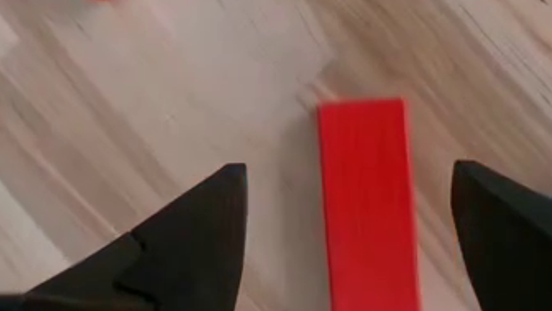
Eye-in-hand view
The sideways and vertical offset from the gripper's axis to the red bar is 0.01 metres right and 0.04 metres down.
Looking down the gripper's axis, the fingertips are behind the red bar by 0.04 metres.
